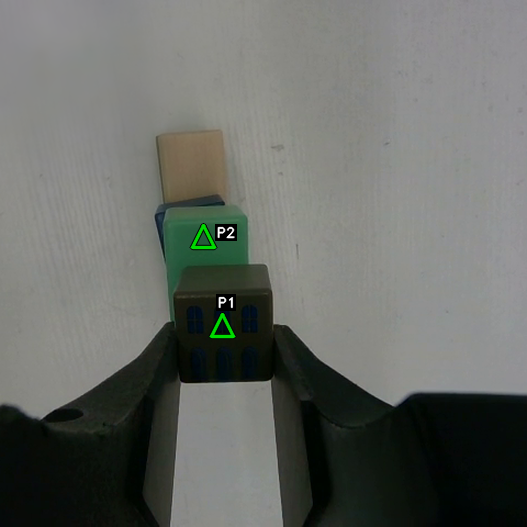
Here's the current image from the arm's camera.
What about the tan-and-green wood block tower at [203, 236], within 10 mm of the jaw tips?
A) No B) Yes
A) No
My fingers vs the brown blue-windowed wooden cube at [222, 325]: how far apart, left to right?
left: 2 mm
